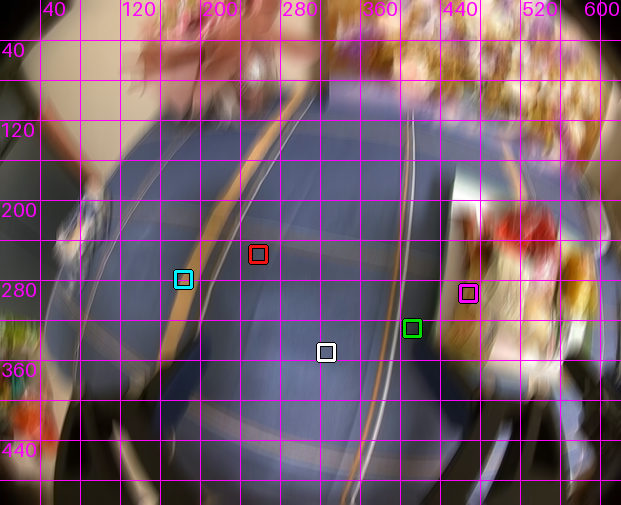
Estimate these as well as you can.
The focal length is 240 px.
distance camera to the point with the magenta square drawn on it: 7.7 in
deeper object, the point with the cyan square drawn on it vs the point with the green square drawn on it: the point with the cyan square drawn on it
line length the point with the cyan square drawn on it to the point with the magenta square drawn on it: 12.5 in
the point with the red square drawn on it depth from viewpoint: 10.4 in
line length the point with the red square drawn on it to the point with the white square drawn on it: 5.1 in
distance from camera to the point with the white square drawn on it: 8.5 in
